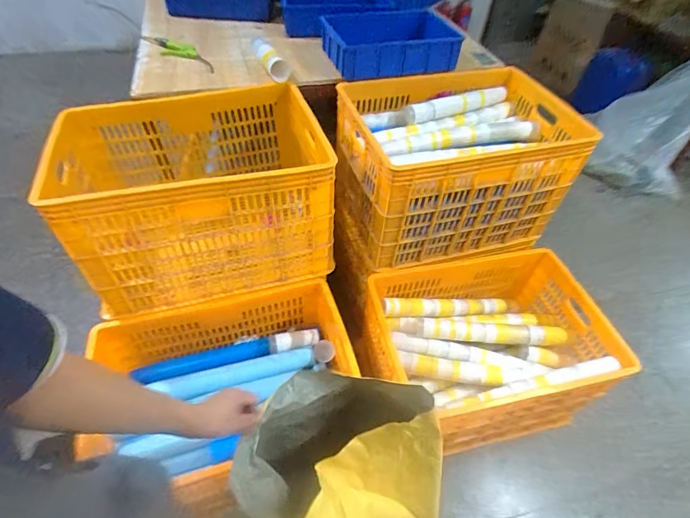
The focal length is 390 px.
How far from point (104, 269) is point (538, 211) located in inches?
47.51

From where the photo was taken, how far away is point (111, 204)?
2.720ft

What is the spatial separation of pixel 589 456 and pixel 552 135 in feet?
3.30

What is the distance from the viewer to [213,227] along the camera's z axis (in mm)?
945

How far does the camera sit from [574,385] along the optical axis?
99.2 centimetres

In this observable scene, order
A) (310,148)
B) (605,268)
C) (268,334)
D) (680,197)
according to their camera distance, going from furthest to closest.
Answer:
(680,197) → (605,268) → (268,334) → (310,148)

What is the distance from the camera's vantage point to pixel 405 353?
46.91 inches

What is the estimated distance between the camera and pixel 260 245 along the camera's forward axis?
3.524ft

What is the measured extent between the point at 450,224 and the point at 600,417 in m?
0.84

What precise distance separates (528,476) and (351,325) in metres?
0.72

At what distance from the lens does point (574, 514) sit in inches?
44.16

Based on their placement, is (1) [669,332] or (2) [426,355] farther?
(1) [669,332]

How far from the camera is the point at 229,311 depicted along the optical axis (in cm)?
114.3

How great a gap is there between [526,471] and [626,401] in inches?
18.13

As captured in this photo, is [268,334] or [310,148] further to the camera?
[268,334]

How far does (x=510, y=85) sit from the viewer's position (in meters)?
1.31

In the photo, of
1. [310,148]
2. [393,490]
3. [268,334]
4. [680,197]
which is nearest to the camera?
[393,490]

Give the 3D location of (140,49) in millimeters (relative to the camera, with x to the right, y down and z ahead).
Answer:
(-649, -667, 1256)

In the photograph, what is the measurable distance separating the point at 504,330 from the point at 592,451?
476mm

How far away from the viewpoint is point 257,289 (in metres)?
1.12

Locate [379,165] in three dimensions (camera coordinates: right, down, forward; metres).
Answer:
(0.089, -0.238, 1.006)

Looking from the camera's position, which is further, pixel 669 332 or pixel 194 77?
pixel 669 332

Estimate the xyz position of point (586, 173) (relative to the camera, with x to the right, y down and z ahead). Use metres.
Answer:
(1.311, -0.465, 2.145)
